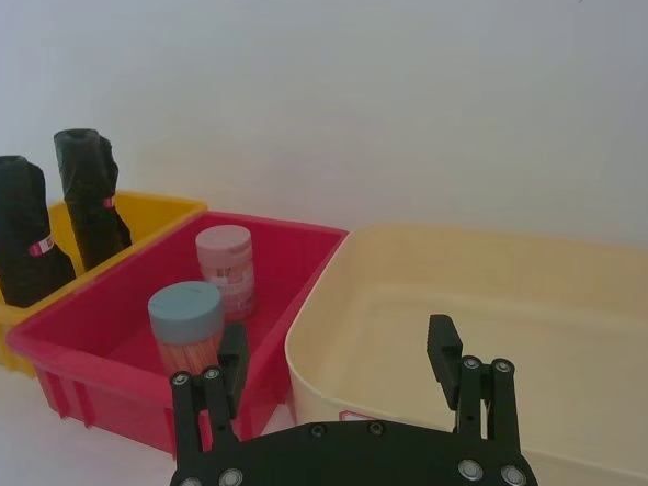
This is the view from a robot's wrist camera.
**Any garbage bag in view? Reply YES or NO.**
YES.

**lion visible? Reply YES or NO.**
NO.

